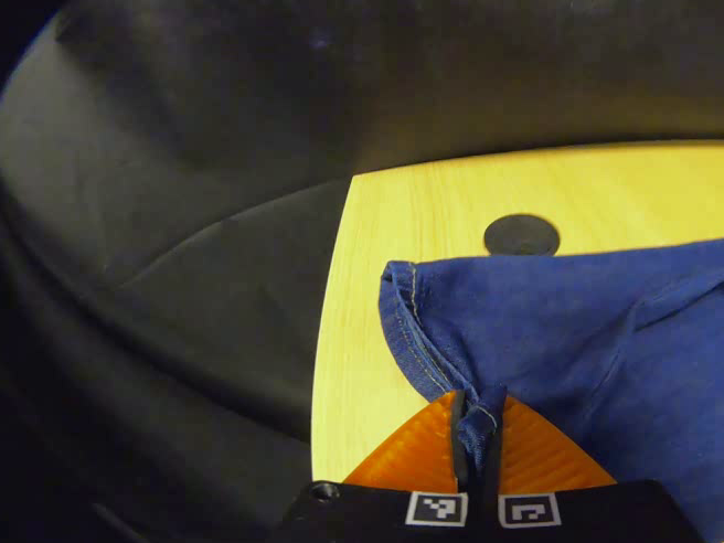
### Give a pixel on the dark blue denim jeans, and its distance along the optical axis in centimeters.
(684, 347), 13 cm

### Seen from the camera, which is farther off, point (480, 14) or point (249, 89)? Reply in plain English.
As for point (480, 14) and point (249, 89), the farther away is point (249, 89).

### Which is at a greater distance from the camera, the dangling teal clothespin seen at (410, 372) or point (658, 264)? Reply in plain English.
I don't see any dangling teal clothespin in this image.

